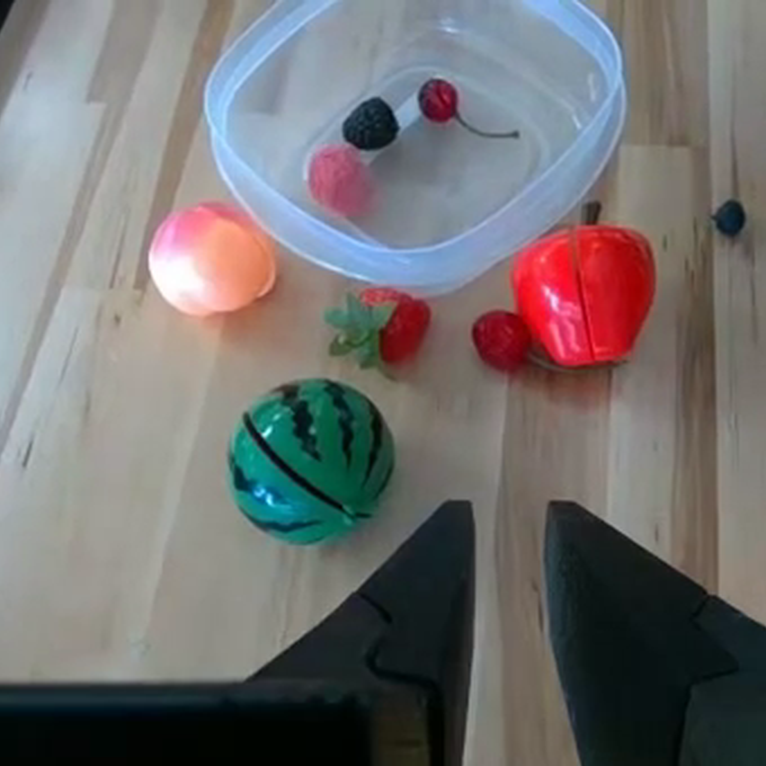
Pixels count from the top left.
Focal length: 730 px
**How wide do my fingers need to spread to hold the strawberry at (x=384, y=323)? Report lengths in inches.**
1.5 in

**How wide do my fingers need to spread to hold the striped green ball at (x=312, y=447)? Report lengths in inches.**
2.2 in

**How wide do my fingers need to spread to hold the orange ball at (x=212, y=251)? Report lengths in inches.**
2.1 in

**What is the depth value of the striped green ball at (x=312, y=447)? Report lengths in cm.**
25.1 cm

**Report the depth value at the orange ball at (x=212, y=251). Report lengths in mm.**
309 mm

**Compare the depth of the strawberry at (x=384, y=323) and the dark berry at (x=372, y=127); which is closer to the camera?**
The strawberry

